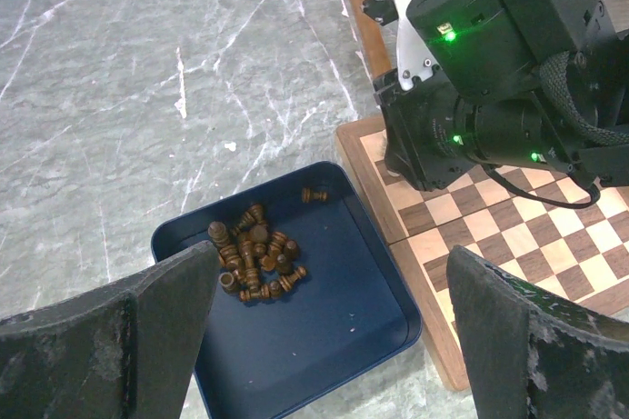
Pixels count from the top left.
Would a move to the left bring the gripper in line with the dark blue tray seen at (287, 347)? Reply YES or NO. YES
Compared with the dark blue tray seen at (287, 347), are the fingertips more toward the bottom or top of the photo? top
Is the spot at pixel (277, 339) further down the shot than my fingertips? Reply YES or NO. YES
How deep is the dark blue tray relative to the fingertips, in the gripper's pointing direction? around 0.045 m
